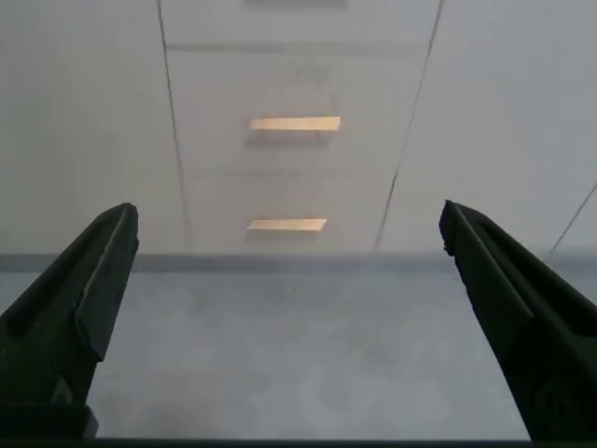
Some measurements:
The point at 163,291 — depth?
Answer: 0.914 m.
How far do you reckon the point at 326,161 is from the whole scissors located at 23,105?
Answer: I can't see the whole scissors here.
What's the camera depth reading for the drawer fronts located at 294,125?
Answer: 0.678 m.
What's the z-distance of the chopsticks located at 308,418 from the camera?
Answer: I can't see the chopsticks here.
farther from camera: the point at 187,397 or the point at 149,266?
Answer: The point at 149,266.
